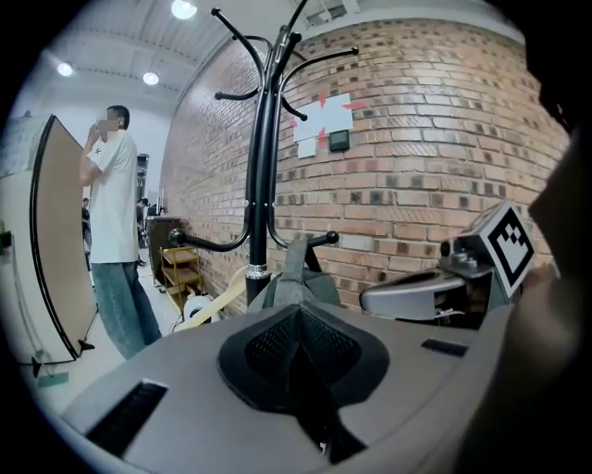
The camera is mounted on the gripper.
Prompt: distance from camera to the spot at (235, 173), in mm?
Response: 878 mm.

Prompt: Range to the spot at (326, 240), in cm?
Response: 21.8 cm.

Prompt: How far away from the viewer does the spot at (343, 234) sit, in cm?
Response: 54.0 cm.

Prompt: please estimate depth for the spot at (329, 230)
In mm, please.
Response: 571 mm.

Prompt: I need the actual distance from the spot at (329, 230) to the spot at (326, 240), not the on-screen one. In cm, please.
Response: 36.4 cm.

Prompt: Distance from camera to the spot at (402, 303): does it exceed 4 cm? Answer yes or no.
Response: Yes.

